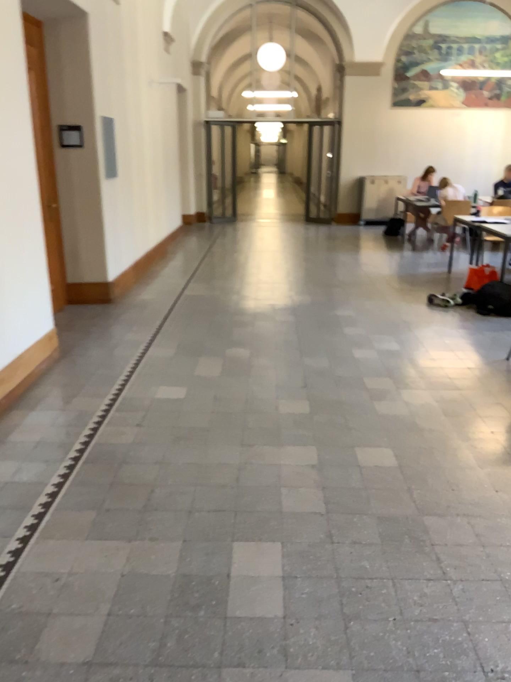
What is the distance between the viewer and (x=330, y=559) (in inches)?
86.8

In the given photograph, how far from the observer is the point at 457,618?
194 centimetres

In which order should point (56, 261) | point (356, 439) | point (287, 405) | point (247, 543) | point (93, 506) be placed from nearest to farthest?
point (247, 543), point (93, 506), point (356, 439), point (287, 405), point (56, 261)

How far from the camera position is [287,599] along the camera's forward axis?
2.01 m

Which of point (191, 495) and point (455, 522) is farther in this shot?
point (191, 495)

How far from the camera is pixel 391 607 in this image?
1978 millimetres

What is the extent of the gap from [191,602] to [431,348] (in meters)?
3.15

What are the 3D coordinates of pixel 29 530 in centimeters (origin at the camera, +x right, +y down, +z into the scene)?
(-93, 81, 235)

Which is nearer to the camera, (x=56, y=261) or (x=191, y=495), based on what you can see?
(x=191, y=495)

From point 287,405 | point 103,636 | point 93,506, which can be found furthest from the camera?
point 287,405

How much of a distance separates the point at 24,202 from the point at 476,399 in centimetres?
322

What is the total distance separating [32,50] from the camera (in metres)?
4.28

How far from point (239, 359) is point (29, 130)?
7.00 feet

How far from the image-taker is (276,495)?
103 inches

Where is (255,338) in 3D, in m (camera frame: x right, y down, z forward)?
(0.01, 0.04, 4.73)

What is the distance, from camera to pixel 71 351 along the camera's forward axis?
4434 mm

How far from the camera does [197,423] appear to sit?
3.32 metres

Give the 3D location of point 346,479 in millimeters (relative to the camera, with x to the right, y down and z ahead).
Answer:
(442, 704, 2756)

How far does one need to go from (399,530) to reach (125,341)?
2.93 meters

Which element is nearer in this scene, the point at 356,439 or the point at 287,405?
the point at 356,439

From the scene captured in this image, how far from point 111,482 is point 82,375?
143cm

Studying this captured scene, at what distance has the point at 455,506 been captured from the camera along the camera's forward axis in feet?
8.34

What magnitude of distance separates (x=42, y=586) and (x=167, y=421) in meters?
1.37
